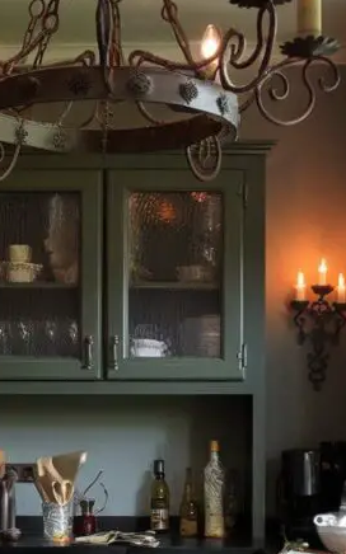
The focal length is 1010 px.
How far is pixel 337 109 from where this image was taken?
4022 millimetres

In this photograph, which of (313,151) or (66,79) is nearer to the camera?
(66,79)

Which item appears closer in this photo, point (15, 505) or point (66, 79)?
point (66, 79)

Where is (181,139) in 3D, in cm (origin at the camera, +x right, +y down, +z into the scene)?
(2, -29, 220)

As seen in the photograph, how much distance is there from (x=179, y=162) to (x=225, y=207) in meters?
0.23

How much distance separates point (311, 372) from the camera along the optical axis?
3.90 meters

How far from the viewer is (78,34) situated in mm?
3844

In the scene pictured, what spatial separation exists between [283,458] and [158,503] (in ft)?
1.60

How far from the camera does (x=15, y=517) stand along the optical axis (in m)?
3.65

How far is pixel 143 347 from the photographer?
11.6ft

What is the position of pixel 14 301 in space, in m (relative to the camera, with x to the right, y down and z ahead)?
(-0.56, 0.09, 3.54)

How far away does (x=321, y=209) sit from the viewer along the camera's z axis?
3.99 meters

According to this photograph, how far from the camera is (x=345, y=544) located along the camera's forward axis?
10.1 feet

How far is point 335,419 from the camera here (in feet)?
12.8

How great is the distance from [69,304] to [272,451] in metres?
0.99

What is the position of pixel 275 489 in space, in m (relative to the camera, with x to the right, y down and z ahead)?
(0.39, 0.81, 3.83)

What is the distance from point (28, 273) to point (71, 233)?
8.4 inches

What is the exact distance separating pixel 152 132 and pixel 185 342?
1.44 m

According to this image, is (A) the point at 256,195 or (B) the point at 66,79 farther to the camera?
(A) the point at 256,195

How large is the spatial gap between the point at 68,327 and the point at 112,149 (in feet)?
4.41

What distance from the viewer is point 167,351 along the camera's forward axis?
11.6 ft
